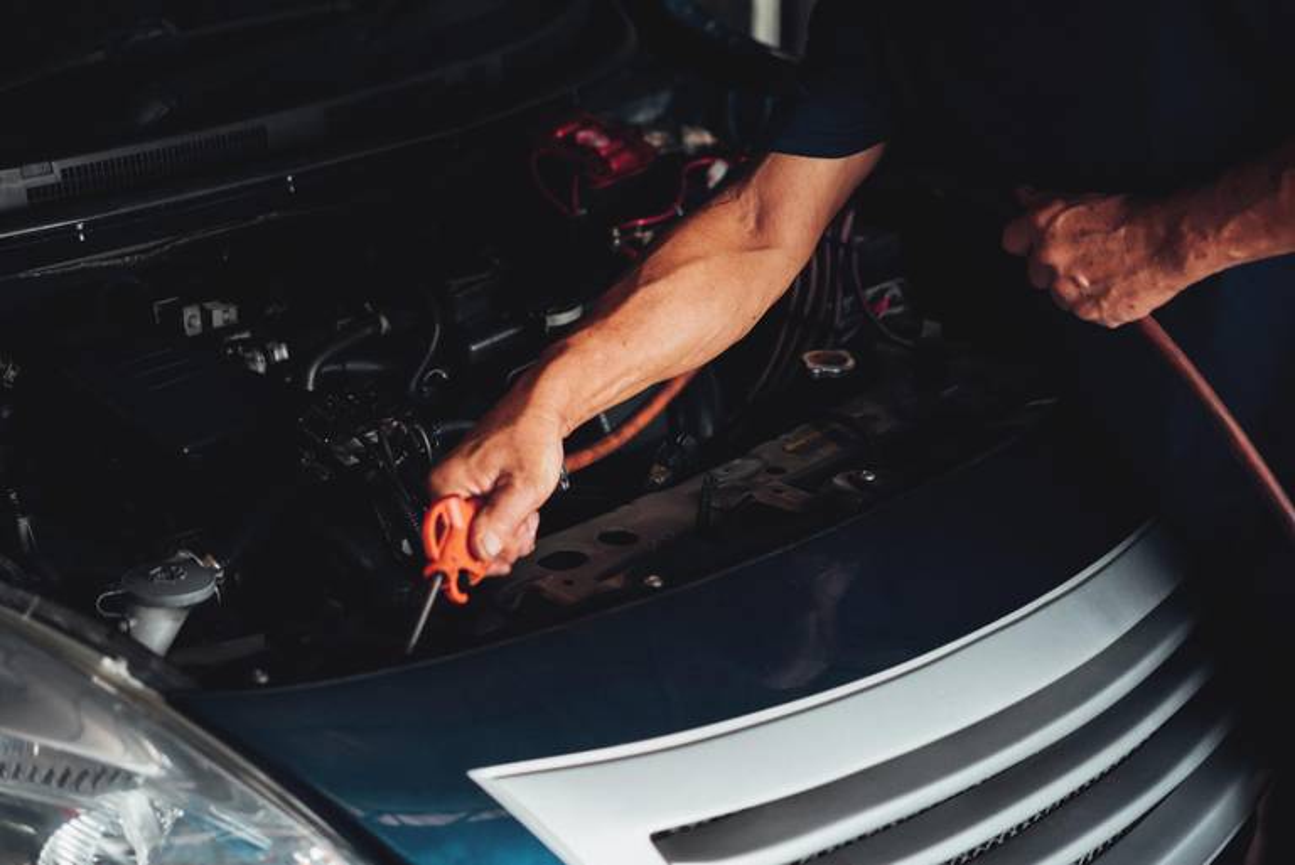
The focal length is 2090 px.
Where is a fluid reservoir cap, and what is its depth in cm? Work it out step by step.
Location: (171, 582)
Edges: (122, 587), (218, 577)
Size in pixels = sqrt((218 - 122)^2 + (587 - 577)^2) = 97 px
Actual size ≈ 7.0 cm
Depth = focal length * actual size / size in pixels = 2090 * 7.0 / 97 = 150.8 cm
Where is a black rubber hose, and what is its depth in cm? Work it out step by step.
Location: (344, 346)
Edges: (302, 378), (385, 316)
Size in pixels = sqrt((385 - 302)^2 + (378 - 316)^2) = 104 px
Actual size ≈ 9.0 cm
Depth = focal length * actual size / size in pixels = 2090 * 9.0 / 104 = 180.9 cm
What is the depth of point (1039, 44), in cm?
162.5
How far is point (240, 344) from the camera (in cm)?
182.3
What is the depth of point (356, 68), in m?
2.031
